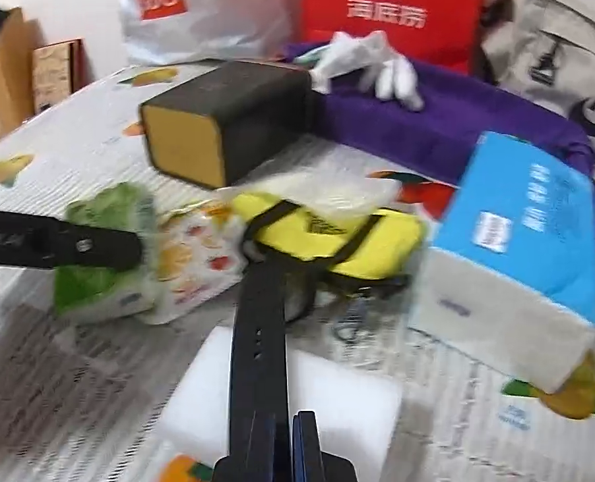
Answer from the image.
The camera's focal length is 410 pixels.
What's the camera depth reading for the white foam block at <327, 398>?
=> 13.5 cm
Distance from camera to the yellow pouch at <340, 239> minus distance to the spot at <545, 459>: what is it?
=> 8.0 cm
closer to camera: the spot at <262, 251> or the black strap at <258, 346>?
=> the black strap at <258, 346>
The blue tissue box at <518, 239> vs the spot at <463, 185>, which is nearer the lens?
=> the blue tissue box at <518, 239>
Looking at this photo, what's the depth of the spot at <33, 360>?
=> 17.6 cm
Tell me the distance from the viewpoint to the spot at <44, 470>.
=> 13.2 cm
i need the depth for the spot at <564, 427>
=> 15.4 cm
how far away is the spot at <268, 284> from the camera in this shot
=> 18.1 cm
